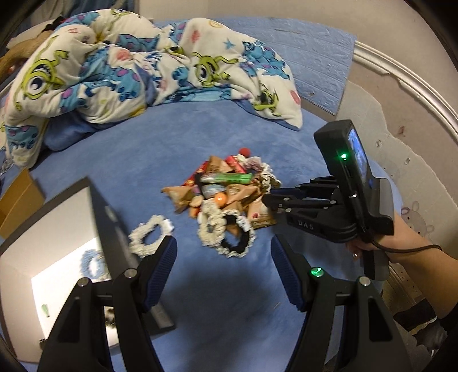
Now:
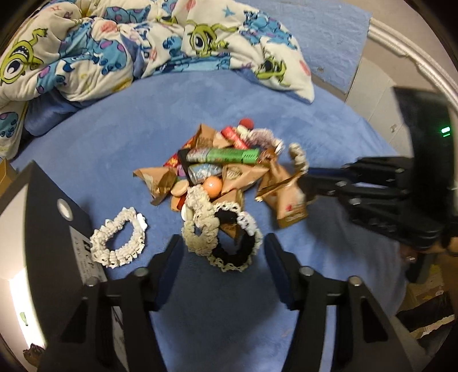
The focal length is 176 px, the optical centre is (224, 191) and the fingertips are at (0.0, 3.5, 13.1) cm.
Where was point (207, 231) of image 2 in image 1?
[219, 227]
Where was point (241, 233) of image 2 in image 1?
[240, 231]
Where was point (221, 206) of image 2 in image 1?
[226, 212]
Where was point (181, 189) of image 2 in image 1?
[198, 202]
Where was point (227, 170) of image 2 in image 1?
[229, 188]
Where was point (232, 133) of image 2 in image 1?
[233, 161]
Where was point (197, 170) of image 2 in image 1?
[208, 188]
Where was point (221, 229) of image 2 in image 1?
[227, 228]
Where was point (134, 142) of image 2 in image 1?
[156, 165]
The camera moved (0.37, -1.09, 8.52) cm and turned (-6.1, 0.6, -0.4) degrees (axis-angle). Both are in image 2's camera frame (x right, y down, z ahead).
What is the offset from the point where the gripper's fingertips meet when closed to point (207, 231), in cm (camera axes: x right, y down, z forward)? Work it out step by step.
Match in image 1: (219, 227)
Lens distortion: small
Without the rotation = (219, 227) rotated by (6.1, -0.6, 0.4) degrees = (217, 208)
Shift in y = 208 - 231 = -23 px
Pixels from centre = 208 - 191 = 17 px
Depth = (focal length × move down - pixels from centre × move ahead) / shift = (176 × (-1.09) - 17 × 8.52) / (-23) = (-191.84 - 144.84) / (-23) = -336.68 / (-23) = 14.6 cm
Right of the camera = (x - centre x) × depth / focal length = (207 - 224) × 14.6 / 176 = -1.4 cm
Down from the camera = (y - centre y) × depth / focal length = (231 - 191) × 14.6 / 176 = 3.3 cm
Offset = (right, down, depth) - fingertips = (-1.4, 3.3, 14.6) - (0.0, 3.5, 13.1) = (-1.4, -0.2, 1.5) cm
Between the fingers? no
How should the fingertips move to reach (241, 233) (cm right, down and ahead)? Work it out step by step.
Match in image 1: (240, 231)
Lens distortion: small
Without the rotation = (240, 231) rotated by (6.1, -0.6, 0.4) degrees = (238, 212)
Shift in y = 212 - 233 = -21 px
Pixels from centre = 212 - 191 = 21 px
Depth = (focal length × move down - pixels from centre × move ahead) / shift = (176 × (-1.09) - 21 × 8.52) / (-21) = (-191.84 - 178.92) / (-21) = -370.76 / (-21) = 17.7 cm
Right of the camera = (x - centre x) × depth / focal length = (241 - 224) × 17.7 / 176 = 1.7 cm
Down from the camera = (y - centre y) × depth / focal length = (233 - 191) × 17.7 / 176 = 4.2 cm
Offset = (right, down, depth) - fingertips = (1.7, 4.2, 17.7) - (0.0, 3.5, 13.1) = (1.7, 0.7, 4.6) cm
Between the fingers? no
